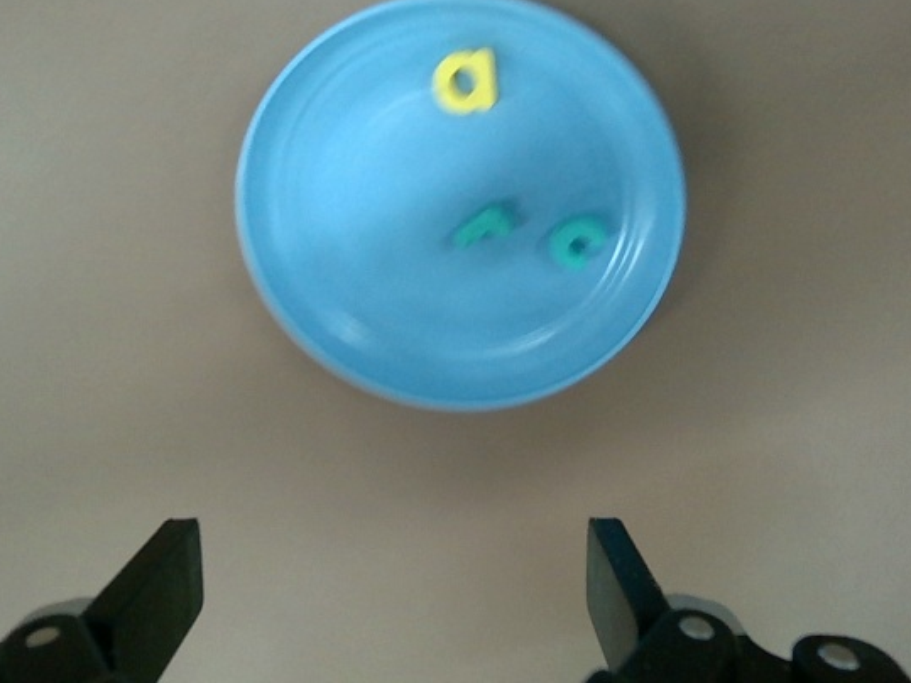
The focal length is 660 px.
Comparing the blue plate @ (460,261) with the small yellow letter @ (463,78), which is smaller in real life?
The small yellow letter
Should the small yellow letter @ (463,78) go down or up in the frame in order to reach the blue plate @ (460,261)?
Down
